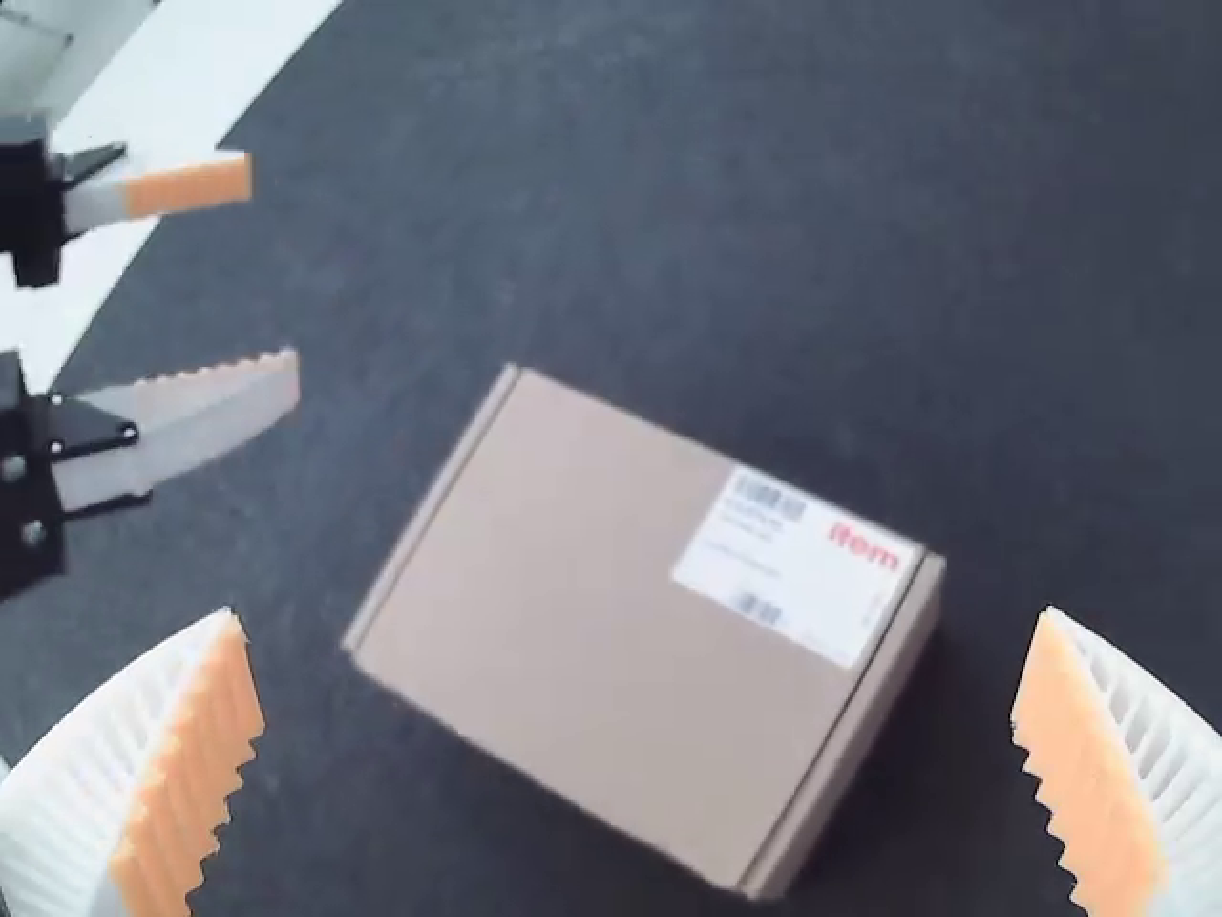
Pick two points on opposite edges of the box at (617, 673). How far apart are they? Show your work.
Physical size ~ 12.3 cm
Endpoints: (552, 790), (735, 463)
Size in pixels = sqrt((735 - 552)**2 + (790 - 463)**2) = 375 px
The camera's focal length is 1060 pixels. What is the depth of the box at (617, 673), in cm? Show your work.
Distance = focal length * physical size / size in pixels = 1060 * 12.3 / 375 = 34.8 cm
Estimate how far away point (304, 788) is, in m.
0.445
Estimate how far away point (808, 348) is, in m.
0.462
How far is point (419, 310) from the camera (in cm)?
52.8
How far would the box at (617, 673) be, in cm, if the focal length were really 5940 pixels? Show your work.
Distance = focal length * physical size / size in pixels = 5940 * 12.3 / 375 = 194.8 cm
